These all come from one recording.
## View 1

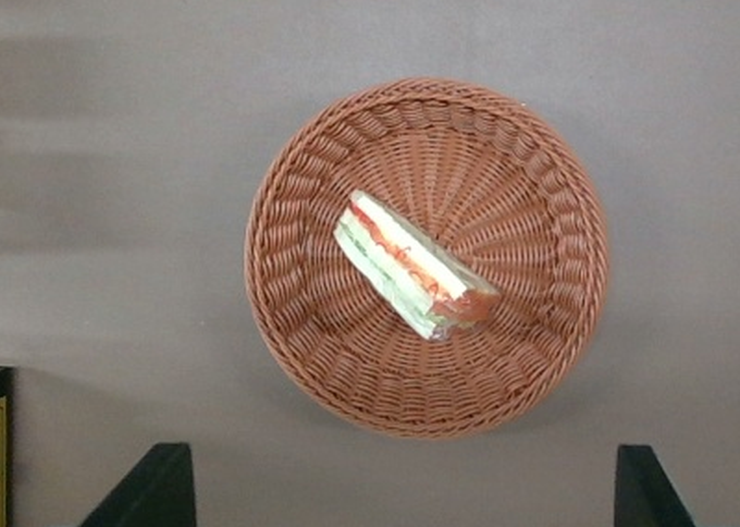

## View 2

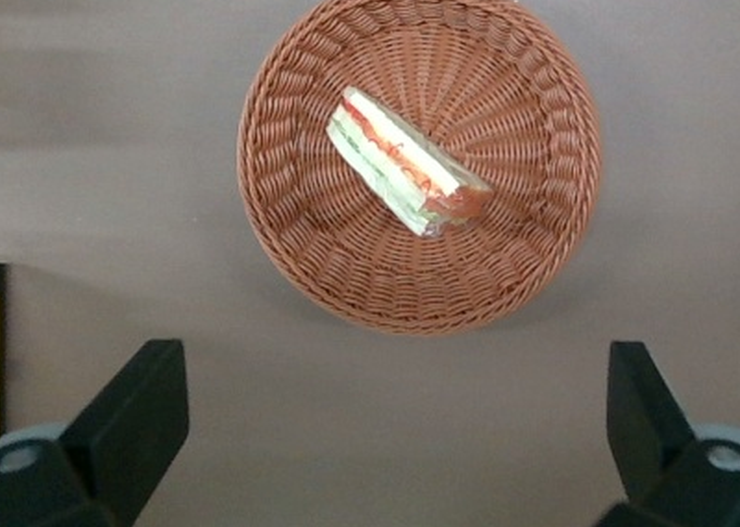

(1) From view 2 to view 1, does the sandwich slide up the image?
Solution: No
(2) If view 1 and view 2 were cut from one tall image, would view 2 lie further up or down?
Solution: Down
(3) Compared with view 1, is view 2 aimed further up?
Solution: No
